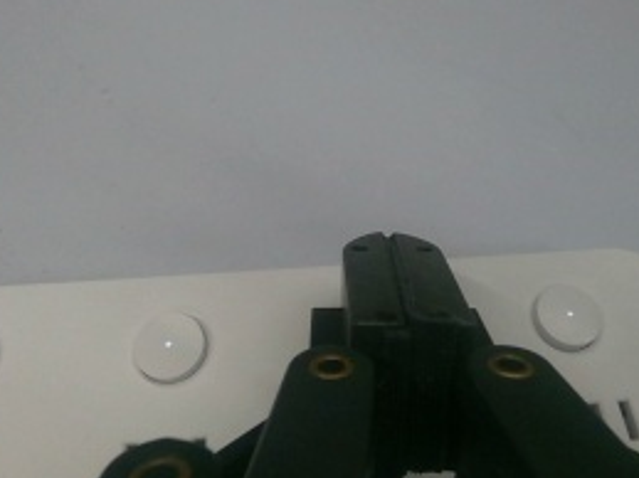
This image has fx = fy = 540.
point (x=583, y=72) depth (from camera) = 20 cm
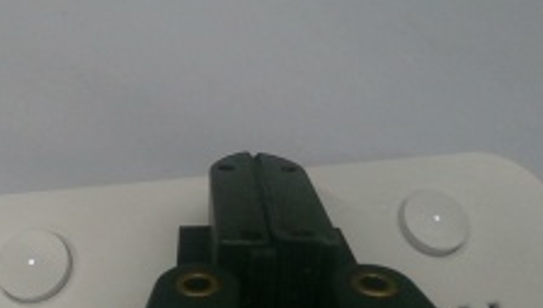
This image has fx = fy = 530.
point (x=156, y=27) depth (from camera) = 18 cm
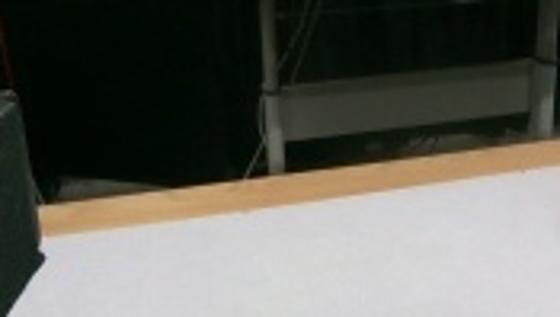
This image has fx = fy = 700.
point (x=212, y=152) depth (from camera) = 221 cm
